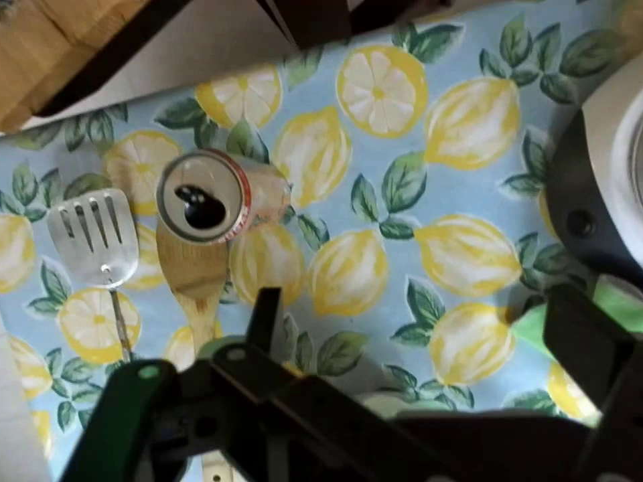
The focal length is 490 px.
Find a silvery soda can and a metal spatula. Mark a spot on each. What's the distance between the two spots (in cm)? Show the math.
Silvery soda can: at (222, 193), depth ≈ 28.8 cm
Metal spatula: at (91, 221), depth ≈ 43.4 cm
Difference in the image plane ≈ 14.7 cm
Depth difference = 43.4 - 28.8 = 14.6 cm
Distance = sqrt(difference in the image plane^2 + depth difference^2) = sqrt(14.7^2 + 14.6^2) = 20.7 cm
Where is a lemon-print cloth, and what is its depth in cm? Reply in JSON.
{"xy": [406, 119], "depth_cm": 42.1}
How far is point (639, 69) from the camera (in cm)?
36.7
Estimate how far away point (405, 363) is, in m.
0.45
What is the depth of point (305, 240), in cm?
44.2
